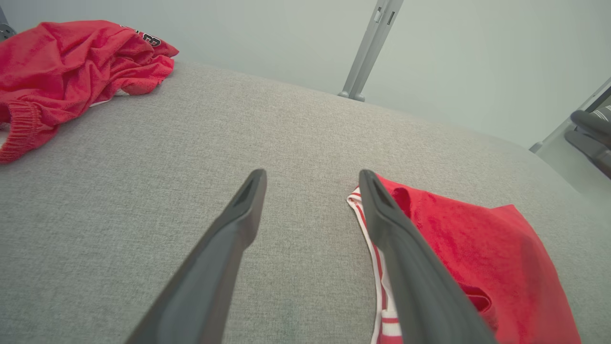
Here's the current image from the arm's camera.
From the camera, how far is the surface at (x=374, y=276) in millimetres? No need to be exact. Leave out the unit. 200
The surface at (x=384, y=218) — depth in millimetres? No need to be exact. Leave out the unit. 83
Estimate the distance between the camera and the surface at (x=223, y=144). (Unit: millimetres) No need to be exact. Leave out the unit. 255
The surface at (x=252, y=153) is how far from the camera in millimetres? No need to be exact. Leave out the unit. 257
